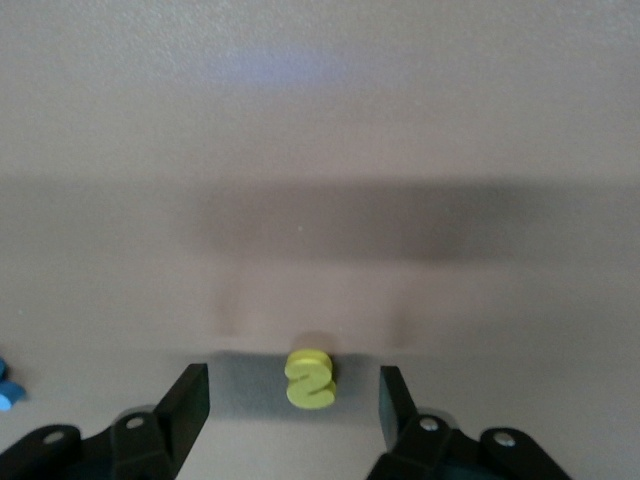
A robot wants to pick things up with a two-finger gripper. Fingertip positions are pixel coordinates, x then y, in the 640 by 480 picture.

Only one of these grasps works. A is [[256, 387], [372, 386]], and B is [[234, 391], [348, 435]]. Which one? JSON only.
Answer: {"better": "A", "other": "misses"}

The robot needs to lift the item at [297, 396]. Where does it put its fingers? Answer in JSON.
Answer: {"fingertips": [[264, 373], [361, 373]]}

